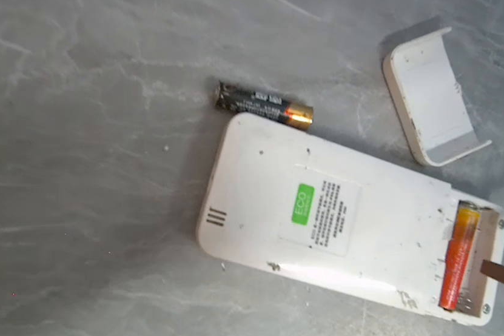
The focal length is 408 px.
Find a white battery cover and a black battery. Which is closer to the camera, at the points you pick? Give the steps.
White battery cover: at (431, 97), depth ≈ 19.9 cm
Black battery: at (264, 103), depth ≈ 17.6 cm
Comparison: 17.6 < 19.9
Answer: black battery
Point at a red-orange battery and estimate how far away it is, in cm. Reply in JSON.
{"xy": [459, 254], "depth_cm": 18.2}
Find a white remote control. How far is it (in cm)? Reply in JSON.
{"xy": [326, 211], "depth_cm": 17.1}
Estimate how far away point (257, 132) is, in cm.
16.5
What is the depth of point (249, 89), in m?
0.183
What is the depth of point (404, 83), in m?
0.195
